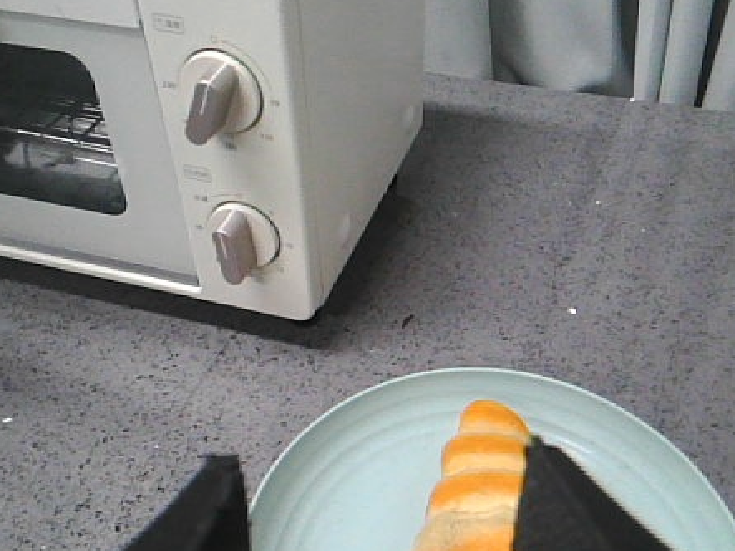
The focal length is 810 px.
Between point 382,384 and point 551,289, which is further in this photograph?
point 551,289

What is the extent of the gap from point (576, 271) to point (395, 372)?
0.444 feet

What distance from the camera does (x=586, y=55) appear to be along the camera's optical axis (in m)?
0.67

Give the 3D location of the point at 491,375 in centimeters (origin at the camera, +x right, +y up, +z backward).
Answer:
(6.0, -4.8, -38.6)

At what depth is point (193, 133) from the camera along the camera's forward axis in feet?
1.10

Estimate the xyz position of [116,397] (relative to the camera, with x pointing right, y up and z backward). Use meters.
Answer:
(-0.126, -0.061, -0.412)

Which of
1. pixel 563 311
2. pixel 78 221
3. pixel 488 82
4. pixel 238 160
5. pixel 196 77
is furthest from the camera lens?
pixel 488 82

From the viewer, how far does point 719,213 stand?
0.52 m

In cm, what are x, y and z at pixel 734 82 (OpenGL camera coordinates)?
(28.1, 14.8, -62.2)

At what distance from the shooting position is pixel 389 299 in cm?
46.6

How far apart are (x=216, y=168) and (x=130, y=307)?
135mm

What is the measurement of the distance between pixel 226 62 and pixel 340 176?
0.318 ft

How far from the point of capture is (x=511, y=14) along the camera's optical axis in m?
0.67

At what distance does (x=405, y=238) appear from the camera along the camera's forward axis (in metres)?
0.51

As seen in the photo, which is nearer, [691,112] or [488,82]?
[691,112]

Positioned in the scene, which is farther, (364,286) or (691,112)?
(691,112)

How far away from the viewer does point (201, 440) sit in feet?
1.28

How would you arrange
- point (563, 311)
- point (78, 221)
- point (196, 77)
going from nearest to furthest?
point (196, 77)
point (78, 221)
point (563, 311)

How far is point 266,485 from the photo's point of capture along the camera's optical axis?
34.0cm

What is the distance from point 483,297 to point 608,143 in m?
0.20

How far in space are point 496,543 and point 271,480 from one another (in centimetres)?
10.1

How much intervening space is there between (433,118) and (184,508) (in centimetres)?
55.3

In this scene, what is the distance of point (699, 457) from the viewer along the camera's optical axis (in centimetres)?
37.4
